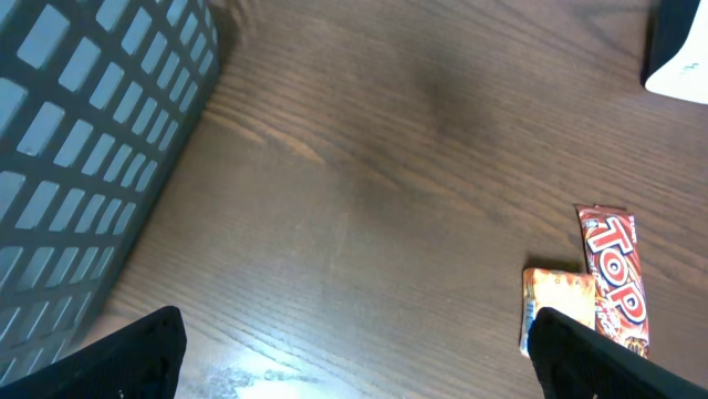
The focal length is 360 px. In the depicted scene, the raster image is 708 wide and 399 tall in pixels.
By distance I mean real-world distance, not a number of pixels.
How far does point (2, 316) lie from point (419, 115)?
1.103 feet

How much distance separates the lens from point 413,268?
330 mm

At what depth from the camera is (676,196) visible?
0.350 meters

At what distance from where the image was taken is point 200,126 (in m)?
0.347

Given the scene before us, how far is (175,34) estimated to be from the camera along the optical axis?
24.3cm

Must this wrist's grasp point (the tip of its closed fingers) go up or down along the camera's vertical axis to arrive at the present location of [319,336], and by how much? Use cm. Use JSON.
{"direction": "down", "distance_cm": 8.7}

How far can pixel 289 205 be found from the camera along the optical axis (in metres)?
0.337

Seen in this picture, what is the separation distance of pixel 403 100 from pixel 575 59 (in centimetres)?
18.9

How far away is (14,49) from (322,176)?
22.8 centimetres

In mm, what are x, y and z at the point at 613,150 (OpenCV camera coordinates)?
(256, -50, 356)

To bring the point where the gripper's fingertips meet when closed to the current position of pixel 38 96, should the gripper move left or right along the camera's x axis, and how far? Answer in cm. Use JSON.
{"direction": "left", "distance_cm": 14.4}

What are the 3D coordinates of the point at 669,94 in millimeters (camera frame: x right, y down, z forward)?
(319, -108, 363)

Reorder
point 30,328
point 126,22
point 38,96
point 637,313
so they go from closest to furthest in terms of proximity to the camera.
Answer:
point 38,96 → point 126,22 → point 30,328 → point 637,313

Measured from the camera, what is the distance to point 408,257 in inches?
13.06

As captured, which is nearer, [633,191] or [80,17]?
[80,17]

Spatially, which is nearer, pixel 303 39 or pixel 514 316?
pixel 514 316

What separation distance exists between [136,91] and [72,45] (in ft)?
0.189

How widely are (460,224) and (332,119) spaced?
159 millimetres

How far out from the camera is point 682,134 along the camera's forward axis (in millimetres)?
361

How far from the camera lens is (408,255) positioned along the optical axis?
33.2 centimetres

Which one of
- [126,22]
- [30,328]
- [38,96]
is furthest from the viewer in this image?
[30,328]

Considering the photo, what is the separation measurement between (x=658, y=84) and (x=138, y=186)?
492 millimetres

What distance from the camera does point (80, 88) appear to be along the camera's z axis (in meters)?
0.182

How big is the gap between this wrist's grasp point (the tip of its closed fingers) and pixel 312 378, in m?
0.251

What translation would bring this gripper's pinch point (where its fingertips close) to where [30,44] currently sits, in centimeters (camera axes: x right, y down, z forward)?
(-13.6, -9.9, 5.4)

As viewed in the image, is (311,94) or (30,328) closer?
(30,328)

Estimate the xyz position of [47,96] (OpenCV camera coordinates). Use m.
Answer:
(-0.145, -0.048, 0.166)
